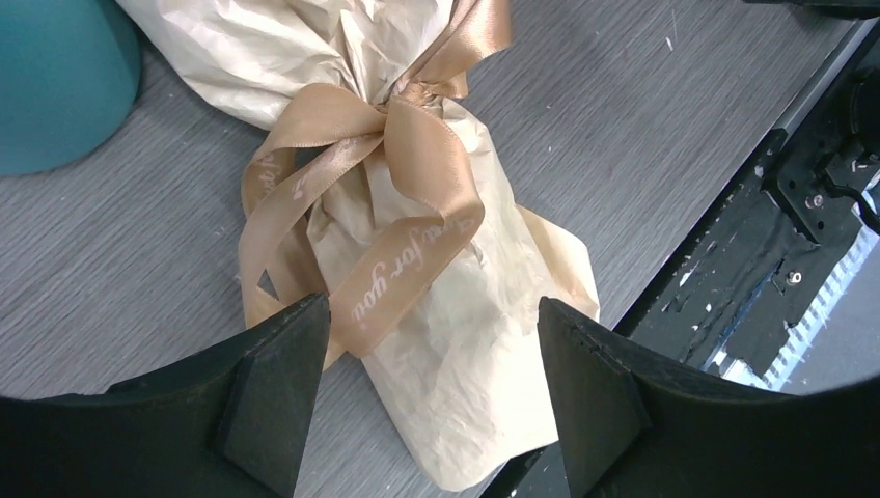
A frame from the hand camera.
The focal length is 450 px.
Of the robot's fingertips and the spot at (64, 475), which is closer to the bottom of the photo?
The spot at (64, 475).
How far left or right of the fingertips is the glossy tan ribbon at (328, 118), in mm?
Left 37 mm.
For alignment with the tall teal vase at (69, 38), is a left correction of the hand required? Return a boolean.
True
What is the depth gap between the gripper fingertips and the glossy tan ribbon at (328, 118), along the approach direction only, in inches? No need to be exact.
About 2 in.
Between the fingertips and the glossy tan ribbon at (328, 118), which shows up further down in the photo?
The fingertips.
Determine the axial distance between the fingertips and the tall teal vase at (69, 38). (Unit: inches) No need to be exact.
About 2 in.
